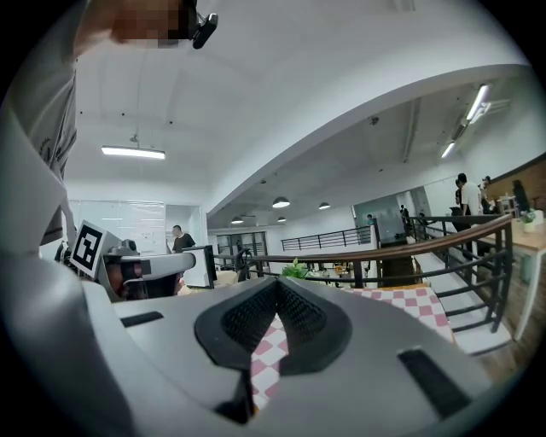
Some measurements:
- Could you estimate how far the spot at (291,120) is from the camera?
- 4.2 feet
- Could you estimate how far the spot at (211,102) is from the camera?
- 5.9 feet
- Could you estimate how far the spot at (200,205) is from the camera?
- 10.5 feet
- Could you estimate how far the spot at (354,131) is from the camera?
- 8.5 feet
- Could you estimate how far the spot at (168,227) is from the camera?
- 8.8 feet
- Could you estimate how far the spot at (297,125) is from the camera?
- 4.0 feet
